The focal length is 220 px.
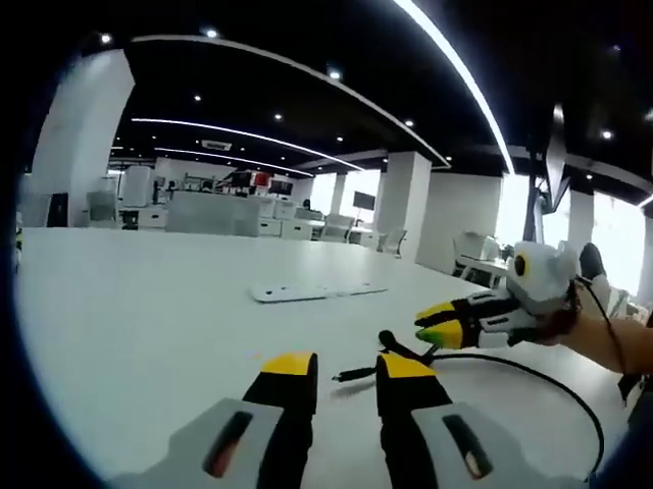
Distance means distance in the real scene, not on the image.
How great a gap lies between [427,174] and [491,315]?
4755 millimetres

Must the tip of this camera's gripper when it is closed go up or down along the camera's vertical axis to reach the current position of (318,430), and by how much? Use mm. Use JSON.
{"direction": "down", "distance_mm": 78}

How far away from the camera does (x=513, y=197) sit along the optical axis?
3447 mm

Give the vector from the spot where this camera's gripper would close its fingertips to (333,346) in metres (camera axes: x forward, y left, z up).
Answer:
(0.105, 0.007, -0.060)

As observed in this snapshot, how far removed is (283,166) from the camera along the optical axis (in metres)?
5.66

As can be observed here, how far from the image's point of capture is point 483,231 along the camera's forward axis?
4.05 metres

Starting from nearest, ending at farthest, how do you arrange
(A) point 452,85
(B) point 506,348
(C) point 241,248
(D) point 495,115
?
(B) point 506,348 < (C) point 241,248 < (A) point 452,85 < (D) point 495,115

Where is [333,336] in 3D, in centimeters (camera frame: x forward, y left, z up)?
(25.1, 1.1, -10.7)

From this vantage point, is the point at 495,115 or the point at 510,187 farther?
the point at 510,187

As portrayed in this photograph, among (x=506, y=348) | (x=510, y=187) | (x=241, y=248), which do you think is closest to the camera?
(x=506, y=348)

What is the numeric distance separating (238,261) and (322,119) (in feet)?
13.33

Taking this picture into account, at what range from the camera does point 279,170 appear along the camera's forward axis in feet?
18.91

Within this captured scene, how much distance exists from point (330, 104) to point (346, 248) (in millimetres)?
3190

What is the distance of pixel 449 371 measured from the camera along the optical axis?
7.76 inches

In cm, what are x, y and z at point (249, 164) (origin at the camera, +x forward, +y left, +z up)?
(555.1, 270.0, 250.8)

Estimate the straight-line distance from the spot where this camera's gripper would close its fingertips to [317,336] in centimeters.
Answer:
13.6

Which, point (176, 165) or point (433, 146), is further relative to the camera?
point (176, 165)

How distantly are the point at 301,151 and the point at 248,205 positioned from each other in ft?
16.09

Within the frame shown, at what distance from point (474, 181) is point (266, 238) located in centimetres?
500.7

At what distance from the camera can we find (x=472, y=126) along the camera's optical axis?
8.706 ft

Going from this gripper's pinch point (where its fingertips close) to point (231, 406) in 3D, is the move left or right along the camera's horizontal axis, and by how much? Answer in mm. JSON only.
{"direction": "left", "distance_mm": 35}

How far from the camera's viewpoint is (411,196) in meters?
4.10

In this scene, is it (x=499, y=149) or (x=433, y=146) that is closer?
(x=499, y=149)

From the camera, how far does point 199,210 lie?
0.81m

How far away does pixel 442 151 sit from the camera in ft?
12.98

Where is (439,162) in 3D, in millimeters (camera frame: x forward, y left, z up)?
(4443, -2313, 2079)

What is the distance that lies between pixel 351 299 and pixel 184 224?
2.753 feet
